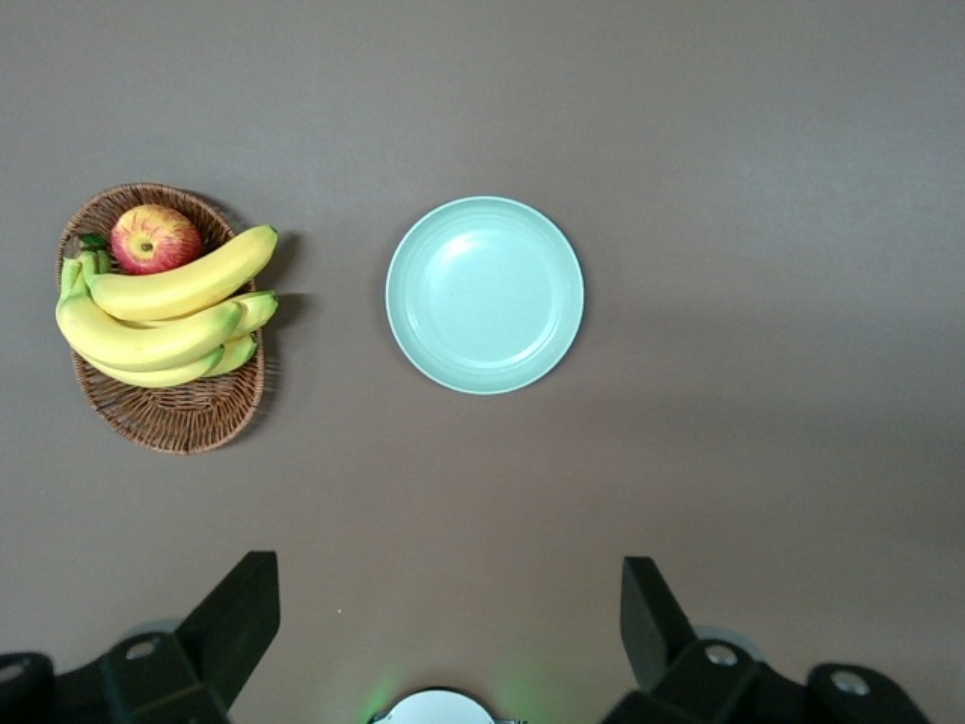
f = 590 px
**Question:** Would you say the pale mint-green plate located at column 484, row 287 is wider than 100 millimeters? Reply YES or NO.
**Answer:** YES.

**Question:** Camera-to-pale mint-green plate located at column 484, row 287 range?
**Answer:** 605 millimeters.

